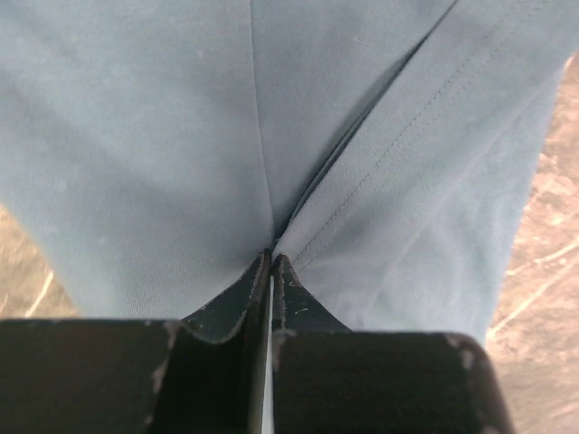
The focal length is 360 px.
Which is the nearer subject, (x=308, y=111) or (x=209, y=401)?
(x=209, y=401)

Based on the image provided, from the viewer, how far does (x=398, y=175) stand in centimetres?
15.8

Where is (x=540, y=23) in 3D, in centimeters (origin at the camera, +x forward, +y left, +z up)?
(14.6, -10.5, 8.1)

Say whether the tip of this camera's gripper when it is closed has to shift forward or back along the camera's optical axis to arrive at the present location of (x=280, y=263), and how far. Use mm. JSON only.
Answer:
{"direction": "back", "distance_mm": 20}

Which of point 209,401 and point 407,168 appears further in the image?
point 407,168

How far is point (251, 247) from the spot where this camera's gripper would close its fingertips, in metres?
0.016

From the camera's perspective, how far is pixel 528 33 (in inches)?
5.78

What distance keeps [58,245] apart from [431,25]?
17.0 cm

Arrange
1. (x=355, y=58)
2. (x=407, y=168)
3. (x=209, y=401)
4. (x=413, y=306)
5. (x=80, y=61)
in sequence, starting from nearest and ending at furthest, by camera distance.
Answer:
(x=209, y=401) → (x=80, y=61) → (x=355, y=58) → (x=407, y=168) → (x=413, y=306)

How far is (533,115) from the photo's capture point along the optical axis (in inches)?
6.81

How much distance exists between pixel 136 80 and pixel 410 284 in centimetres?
17.7

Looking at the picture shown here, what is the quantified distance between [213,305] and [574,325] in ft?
1.268

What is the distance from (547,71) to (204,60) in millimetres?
149

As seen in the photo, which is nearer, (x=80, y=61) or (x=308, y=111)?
(x=80, y=61)

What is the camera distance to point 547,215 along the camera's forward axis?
230mm

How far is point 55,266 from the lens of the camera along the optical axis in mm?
142

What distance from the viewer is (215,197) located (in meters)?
0.145

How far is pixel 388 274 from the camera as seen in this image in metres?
0.198

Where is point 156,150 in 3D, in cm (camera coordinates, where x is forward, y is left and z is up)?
(12.9, 4.8, 2.5)

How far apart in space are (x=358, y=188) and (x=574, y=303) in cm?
28.3

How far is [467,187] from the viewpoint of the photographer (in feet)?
0.614

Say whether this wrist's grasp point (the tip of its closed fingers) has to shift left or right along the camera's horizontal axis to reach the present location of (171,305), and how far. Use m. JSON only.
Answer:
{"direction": "left", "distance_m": 0.047}

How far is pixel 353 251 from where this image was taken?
0.174 meters

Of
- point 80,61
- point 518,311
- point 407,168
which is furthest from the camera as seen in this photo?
point 518,311

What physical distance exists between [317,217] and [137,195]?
0.075m

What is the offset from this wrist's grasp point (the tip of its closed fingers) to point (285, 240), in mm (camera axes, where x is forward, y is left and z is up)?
(10, -5, 8)

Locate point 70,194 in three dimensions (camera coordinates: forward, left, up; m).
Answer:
(0.128, 0.080, 0.009)
